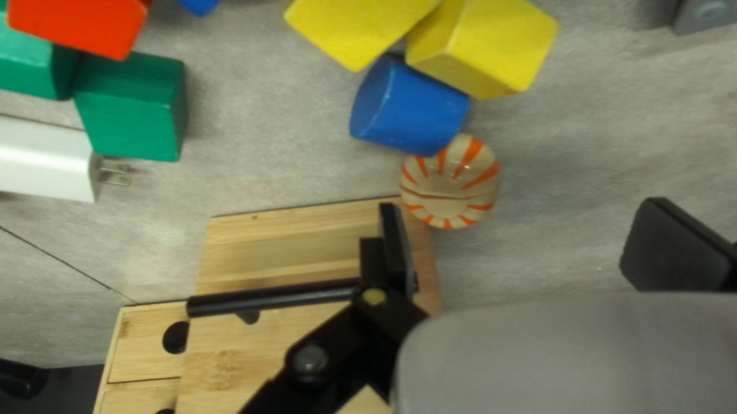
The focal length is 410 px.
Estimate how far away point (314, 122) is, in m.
0.222
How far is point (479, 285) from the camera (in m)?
0.463
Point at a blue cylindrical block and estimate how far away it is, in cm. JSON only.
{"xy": [410, 107], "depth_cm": 17.7}
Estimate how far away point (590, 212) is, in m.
0.328
